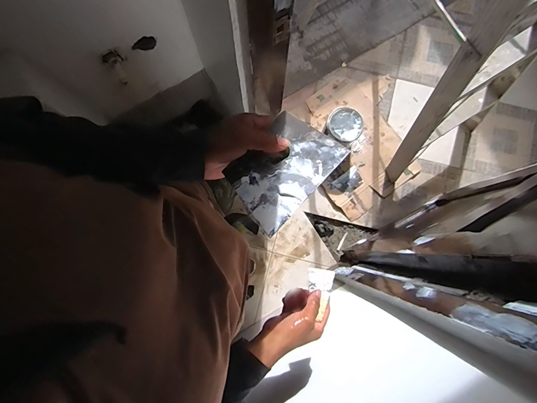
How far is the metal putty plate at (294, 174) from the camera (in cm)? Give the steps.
Edges: (342, 145), (260, 230)
True span ≈ 14.6 cm
Span in pixels = √((342 − 260)² + (230 − 145)²) = 118 px
Focal length ≈ 310 px
Distance = focal length × true span ÷ span in pixels = 310 × 14.6 ÷ 118 = 38.4 cm
